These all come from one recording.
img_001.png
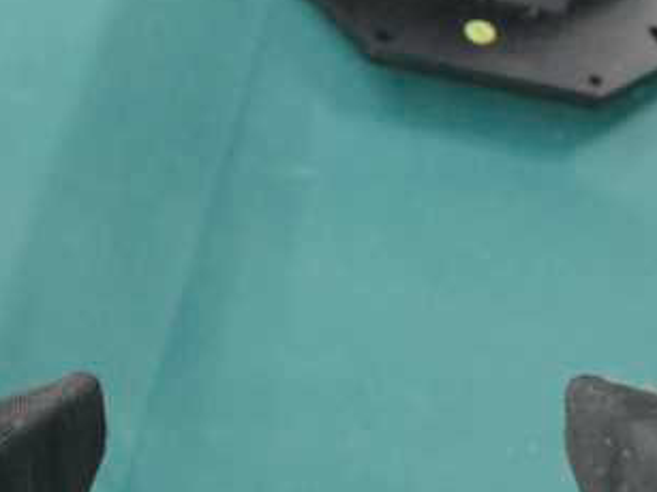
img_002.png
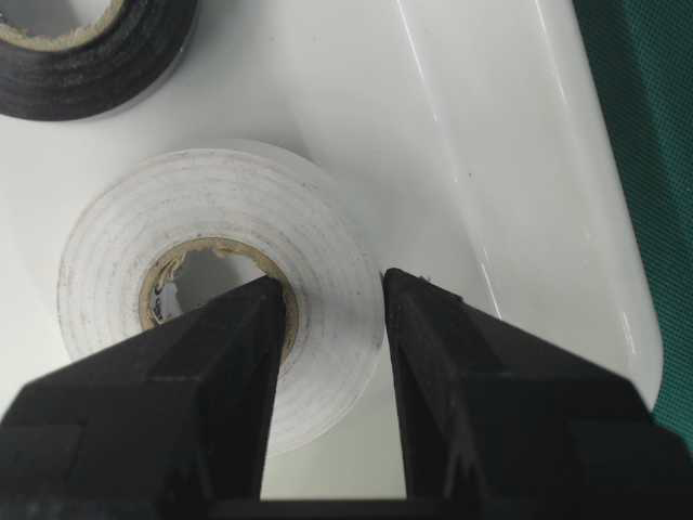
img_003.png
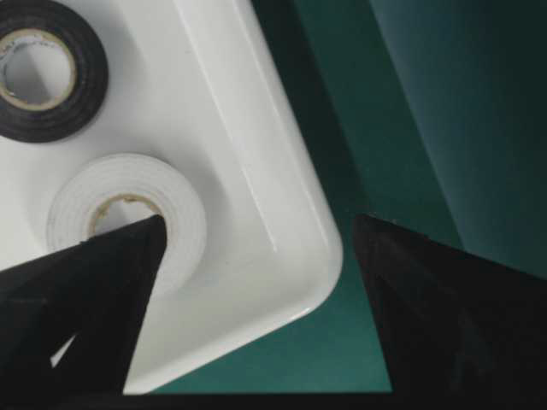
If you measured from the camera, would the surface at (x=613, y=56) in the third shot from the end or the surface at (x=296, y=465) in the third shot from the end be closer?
The surface at (x=296, y=465) in the third shot from the end is closer.

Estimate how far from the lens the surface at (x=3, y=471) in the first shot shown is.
It's about 12.2 cm away.

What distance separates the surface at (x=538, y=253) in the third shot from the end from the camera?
46.3 cm.

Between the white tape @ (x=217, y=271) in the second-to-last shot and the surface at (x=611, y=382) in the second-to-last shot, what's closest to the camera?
The surface at (x=611, y=382) in the second-to-last shot is nearer the lens.

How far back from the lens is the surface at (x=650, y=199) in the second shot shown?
Maybe 20.8 cm.

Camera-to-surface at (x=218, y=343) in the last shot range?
The depth is 26.8 cm.

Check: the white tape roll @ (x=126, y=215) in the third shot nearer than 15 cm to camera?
No

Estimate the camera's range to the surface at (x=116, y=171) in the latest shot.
Depth: 26.9 cm.

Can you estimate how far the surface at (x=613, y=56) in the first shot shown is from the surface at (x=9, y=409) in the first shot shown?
Close to 38.8 cm.

